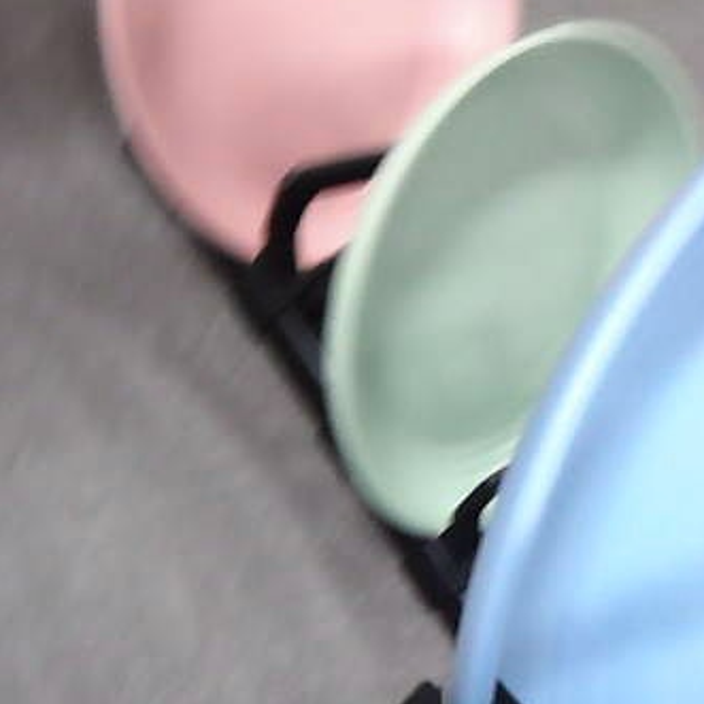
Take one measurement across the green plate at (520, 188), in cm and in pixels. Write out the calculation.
Real size ~ 17.9 cm
Edges: (347, 466), (626, 26)
Apparent size = sqrt((626 - 347)**2 + (466 - 26)**2) = 521 px
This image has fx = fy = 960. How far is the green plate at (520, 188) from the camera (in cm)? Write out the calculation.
Distance from the camera = focal length * real size / apparent size = 960 * 17.9 / 521 = 33.0 cm
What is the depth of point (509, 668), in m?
0.123
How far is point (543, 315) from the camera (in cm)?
40.7
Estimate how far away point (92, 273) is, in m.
0.394
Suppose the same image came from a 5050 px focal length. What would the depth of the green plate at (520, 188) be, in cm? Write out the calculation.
Distance from the camera = focal length * real size / apparent size = 5050 * 17.9 / 521 = 173.5 cm
